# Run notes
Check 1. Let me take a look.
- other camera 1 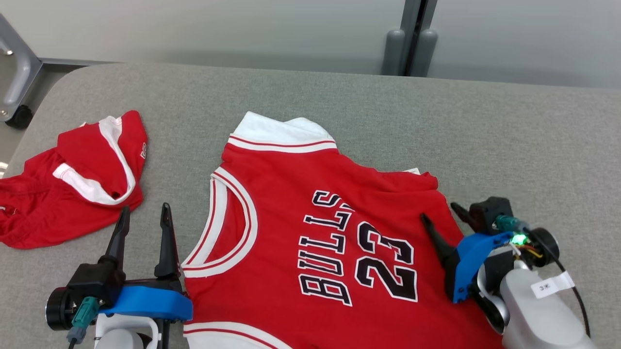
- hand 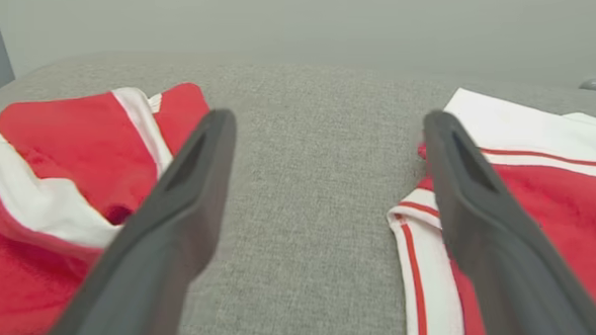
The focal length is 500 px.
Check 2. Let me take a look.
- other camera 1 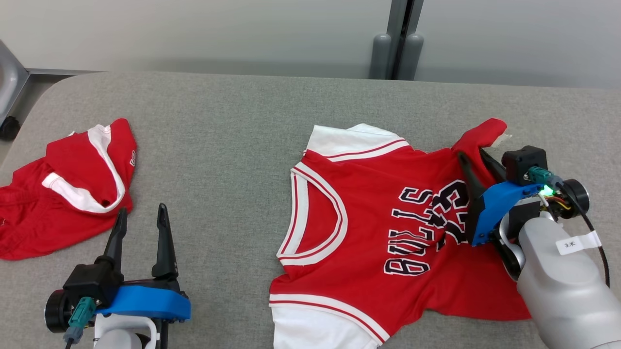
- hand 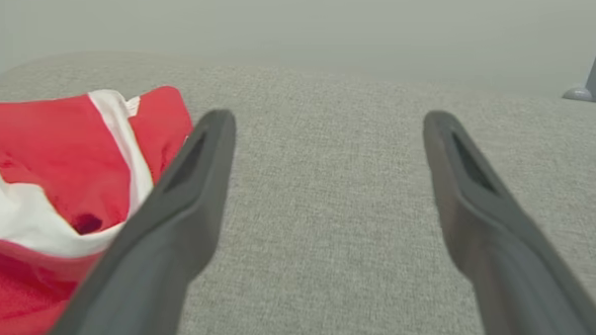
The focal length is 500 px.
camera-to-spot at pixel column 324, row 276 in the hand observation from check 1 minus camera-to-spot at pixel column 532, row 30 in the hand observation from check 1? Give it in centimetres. Approximately -39.4 cm
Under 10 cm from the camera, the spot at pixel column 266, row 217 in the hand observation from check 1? Nope
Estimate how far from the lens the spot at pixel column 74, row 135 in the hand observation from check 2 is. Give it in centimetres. Approximately 27.4 cm
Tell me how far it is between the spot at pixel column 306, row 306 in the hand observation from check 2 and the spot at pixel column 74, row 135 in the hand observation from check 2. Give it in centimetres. Approximately 15.2 cm
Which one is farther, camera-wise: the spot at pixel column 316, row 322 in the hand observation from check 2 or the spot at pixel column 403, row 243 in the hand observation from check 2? The spot at pixel column 403, row 243 in the hand observation from check 2
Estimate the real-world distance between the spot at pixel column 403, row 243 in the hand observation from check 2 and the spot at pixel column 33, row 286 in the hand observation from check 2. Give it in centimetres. Approximately 16.3 cm
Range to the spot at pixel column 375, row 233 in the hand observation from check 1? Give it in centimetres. Approximately 25.3 cm
